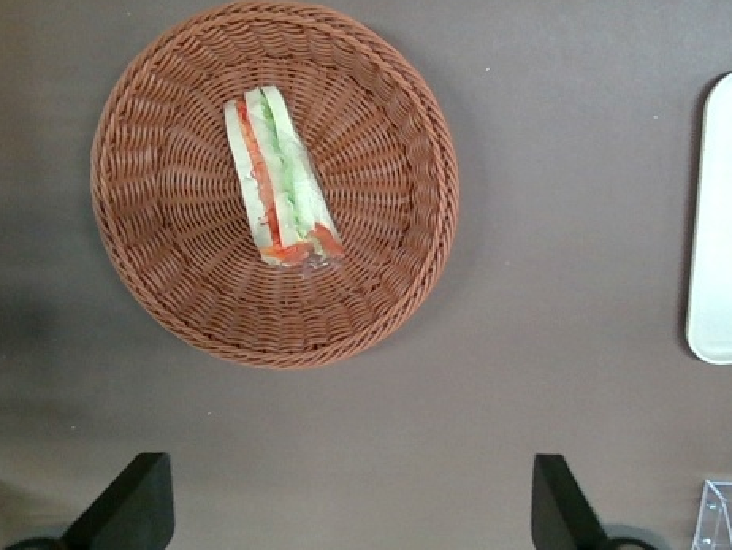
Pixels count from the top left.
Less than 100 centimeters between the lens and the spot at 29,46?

Yes

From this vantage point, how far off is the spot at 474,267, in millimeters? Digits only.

555

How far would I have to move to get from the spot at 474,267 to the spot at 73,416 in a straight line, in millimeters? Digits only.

413

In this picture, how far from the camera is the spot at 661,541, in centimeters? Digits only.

61.9

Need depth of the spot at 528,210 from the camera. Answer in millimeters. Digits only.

539

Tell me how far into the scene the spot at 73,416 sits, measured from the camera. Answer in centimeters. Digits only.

61.4

